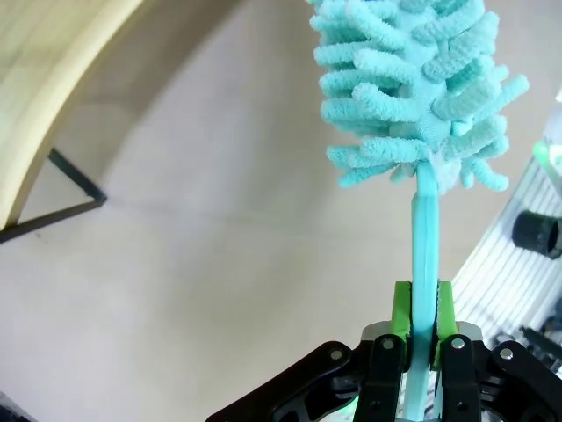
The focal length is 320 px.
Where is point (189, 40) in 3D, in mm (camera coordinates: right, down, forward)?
(-97, -184, 265)

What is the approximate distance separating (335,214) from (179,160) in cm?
16.7

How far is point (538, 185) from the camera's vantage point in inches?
19.62

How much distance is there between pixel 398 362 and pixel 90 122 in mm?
303

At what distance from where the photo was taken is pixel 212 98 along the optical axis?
280mm

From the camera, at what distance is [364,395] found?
8.3 centimetres

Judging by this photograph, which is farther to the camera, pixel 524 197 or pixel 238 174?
pixel 524 197

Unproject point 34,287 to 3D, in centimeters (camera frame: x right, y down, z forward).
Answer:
(-25.2, 6.0, 24.1)

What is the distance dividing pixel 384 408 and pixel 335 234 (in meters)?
0.262

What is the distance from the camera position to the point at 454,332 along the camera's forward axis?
0.103 meters

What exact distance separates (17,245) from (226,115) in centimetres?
24.8

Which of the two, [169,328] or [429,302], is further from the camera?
[169,328]

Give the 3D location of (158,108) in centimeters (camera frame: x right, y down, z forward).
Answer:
(-12.0, -11.1, 26.5)

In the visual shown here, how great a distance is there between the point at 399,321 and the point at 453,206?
0.306 metres

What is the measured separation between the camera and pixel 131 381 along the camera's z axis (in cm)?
27.8

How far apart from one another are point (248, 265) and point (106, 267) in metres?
0.139

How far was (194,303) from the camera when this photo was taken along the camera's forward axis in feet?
0.965

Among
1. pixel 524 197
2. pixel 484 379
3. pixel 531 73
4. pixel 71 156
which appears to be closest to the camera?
pixel 484 379

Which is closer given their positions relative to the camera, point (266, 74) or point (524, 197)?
point (266, 74)

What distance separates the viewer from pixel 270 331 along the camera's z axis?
0.321 m

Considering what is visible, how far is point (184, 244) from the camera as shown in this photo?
28.6 cm

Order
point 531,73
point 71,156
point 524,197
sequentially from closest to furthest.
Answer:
point 71,156 < point 531,73 < point 524,197

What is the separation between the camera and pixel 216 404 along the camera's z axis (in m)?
0.310
